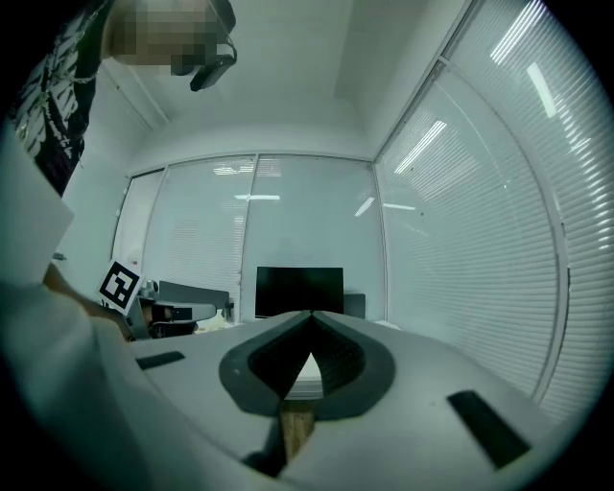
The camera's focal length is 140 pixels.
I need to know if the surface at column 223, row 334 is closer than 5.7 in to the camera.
Yes.
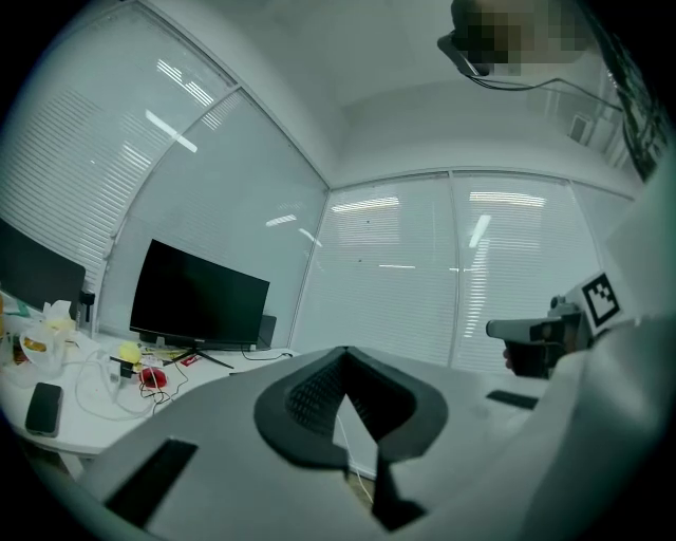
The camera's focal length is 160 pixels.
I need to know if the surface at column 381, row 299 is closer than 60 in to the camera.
Yes.
